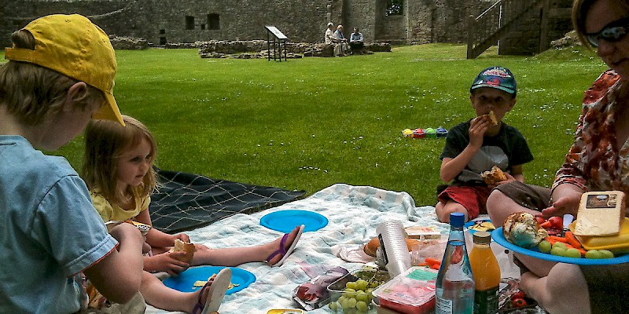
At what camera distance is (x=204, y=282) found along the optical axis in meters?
3.14

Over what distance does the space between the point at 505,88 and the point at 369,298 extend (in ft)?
6.25

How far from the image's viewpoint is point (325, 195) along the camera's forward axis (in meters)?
4.74

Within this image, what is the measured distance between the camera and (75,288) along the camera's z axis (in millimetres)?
2074

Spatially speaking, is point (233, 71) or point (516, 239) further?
point (233, 71)

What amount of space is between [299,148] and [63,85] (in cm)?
485

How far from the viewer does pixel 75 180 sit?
69.4 inches

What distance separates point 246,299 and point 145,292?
0.50 meters

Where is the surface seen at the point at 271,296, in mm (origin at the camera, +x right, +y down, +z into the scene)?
(-221, 720, 3006)

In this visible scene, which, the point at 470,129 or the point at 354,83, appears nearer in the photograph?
the point at 470,129

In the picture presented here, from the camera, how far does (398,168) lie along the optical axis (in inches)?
226

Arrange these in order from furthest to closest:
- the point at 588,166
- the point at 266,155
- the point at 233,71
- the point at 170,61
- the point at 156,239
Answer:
the point at 170,61
the point at 233,71
the point at 266,155
the point at 156,239
the point at 588,166

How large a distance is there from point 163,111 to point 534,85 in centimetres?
669

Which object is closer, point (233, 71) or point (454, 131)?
point (454, 131)

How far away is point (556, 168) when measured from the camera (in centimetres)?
543

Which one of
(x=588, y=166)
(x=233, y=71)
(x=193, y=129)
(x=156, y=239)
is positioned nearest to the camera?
(x=588, y=166)

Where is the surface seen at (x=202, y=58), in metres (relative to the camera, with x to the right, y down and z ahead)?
(-4.57, -4.03, 23.78)

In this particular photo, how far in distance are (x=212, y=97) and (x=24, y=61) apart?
9.30m

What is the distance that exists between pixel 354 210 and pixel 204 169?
207 cm

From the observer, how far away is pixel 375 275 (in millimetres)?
2934

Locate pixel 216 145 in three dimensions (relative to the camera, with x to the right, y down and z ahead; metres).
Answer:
(-1.17, -0.14, 6.96)

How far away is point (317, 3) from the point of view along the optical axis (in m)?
32.3

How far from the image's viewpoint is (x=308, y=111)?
927 centimetres
